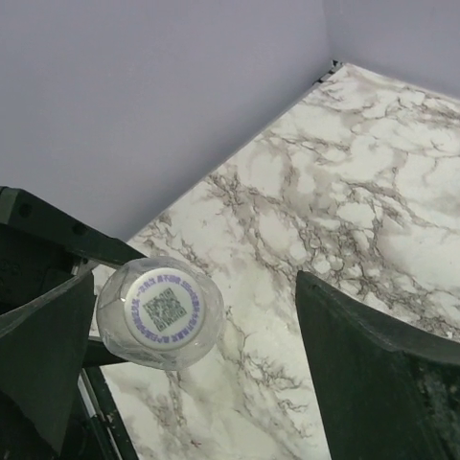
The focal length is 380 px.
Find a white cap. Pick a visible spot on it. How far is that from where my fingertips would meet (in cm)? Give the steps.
Where the fingertips would meet: at (193, 282), depth ≈ 14.9 cm
White cap: at (163, 304), depth ≈ 16.5 cm
Ahead = object depth − fingertip depth = 16.5 − 14.9 = 1.6 cm
Right of the fingertips ≈ -1.4 cm
Down from the fingertips ≈ 1.2 cm
Straight-line distance = √(ahead² + right² + down²) = √(1.6² + (-1.4)² + 1.2²) = 2.4 cm
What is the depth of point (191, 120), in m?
0.680
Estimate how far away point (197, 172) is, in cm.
75.4
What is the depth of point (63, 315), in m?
0.119
